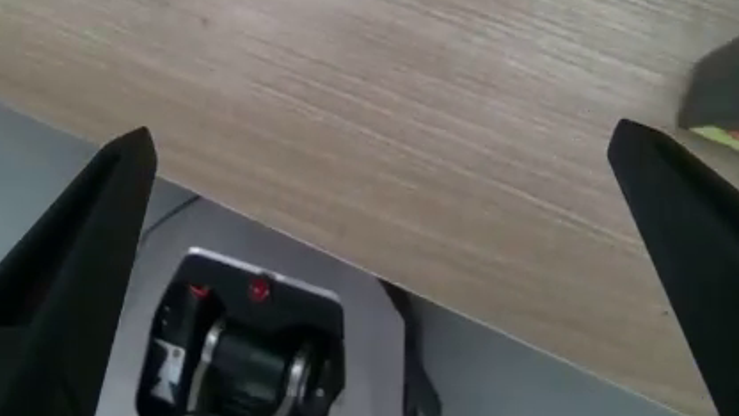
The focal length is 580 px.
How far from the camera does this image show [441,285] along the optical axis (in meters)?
0.304

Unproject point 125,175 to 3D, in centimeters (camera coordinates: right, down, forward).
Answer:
(-4.4, -0.6, 10.2)

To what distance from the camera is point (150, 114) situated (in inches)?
12.94

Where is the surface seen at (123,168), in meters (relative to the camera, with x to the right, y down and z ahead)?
(-0.044, -0.007, 0.102)

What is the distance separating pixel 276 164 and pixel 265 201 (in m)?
0.022

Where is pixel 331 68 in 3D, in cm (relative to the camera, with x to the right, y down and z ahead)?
(-2.1, -7.5, 30.6)

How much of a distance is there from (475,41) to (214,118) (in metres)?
0.148

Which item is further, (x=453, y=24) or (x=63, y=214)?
(x=453, y=24)

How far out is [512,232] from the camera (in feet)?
0.967

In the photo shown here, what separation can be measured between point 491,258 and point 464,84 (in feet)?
0.291

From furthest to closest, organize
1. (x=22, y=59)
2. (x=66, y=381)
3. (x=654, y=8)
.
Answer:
(x=22, y=59) → (x=654, y=8) → (x=66, y=381)

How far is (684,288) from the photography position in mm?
100

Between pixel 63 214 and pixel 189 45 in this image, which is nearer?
pixel 63 214

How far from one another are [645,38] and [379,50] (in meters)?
0.127

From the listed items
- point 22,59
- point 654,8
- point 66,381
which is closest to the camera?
point 66,381

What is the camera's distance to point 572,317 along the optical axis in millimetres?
294

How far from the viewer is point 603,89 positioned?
281 millimetres

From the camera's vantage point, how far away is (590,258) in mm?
289

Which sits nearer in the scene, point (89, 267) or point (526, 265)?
point (89, 267)

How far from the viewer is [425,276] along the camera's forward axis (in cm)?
30.6

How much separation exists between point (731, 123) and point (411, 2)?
0.155 meters

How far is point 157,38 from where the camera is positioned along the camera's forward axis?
12.79 inches

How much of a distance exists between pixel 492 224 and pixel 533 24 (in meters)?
0.101
